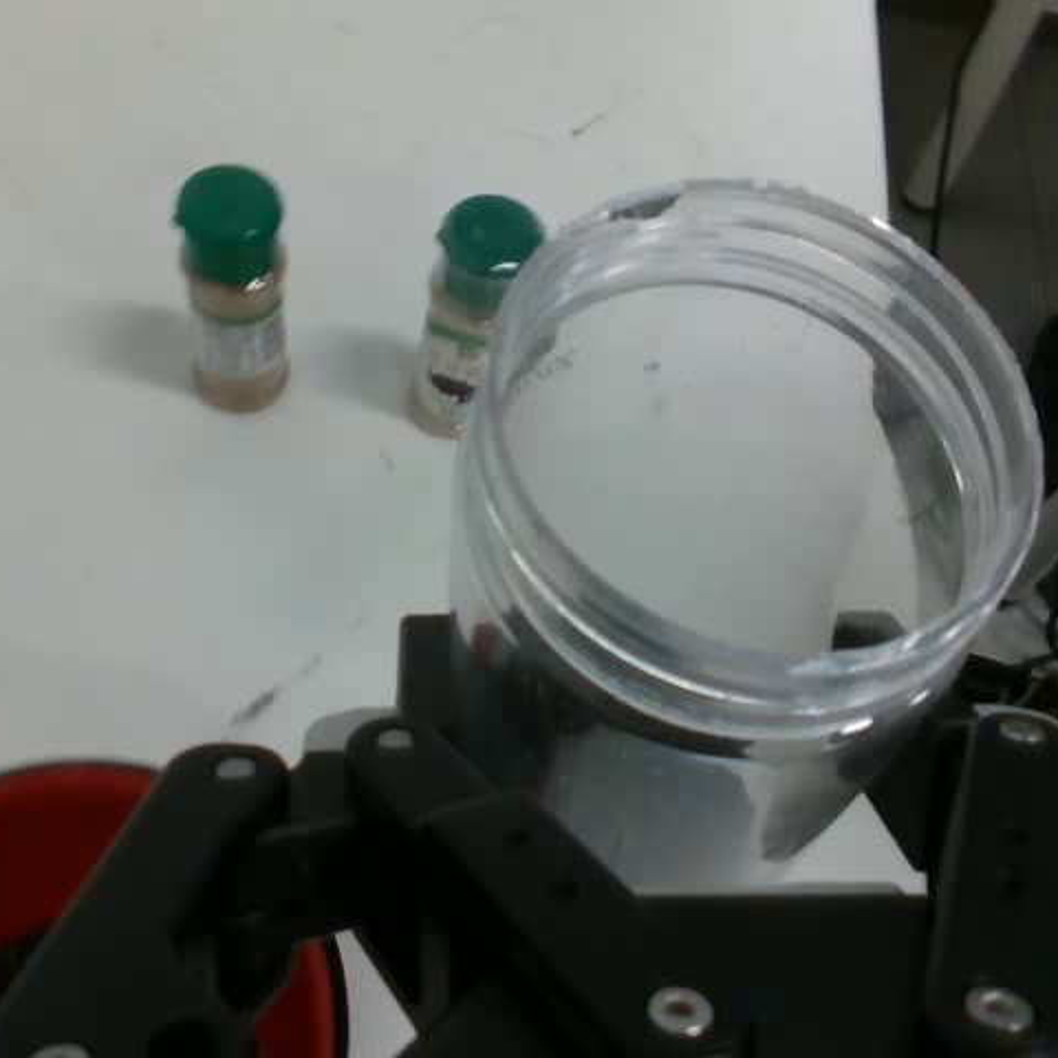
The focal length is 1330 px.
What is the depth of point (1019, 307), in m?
1.327
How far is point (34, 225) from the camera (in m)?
0.567
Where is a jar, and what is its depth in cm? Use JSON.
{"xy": [228, 203], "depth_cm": 45.2}
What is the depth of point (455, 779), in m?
0.136
